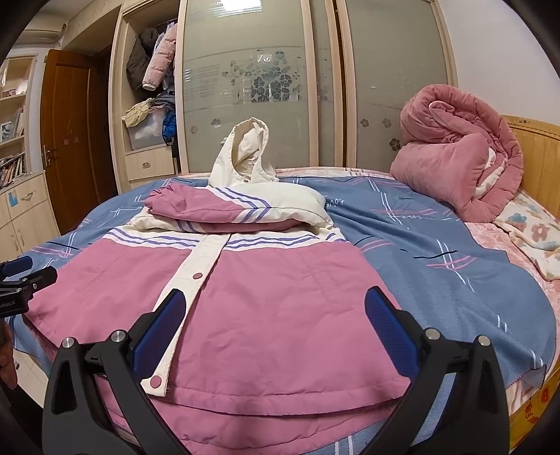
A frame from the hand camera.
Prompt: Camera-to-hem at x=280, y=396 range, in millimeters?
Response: 141 millimetres

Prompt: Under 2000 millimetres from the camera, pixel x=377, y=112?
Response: yep

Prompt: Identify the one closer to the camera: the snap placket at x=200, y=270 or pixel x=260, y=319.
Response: pixel x=260, y=319

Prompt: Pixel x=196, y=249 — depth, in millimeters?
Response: 364 millimetres

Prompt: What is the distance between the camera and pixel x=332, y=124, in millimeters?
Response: 1106 millimetres

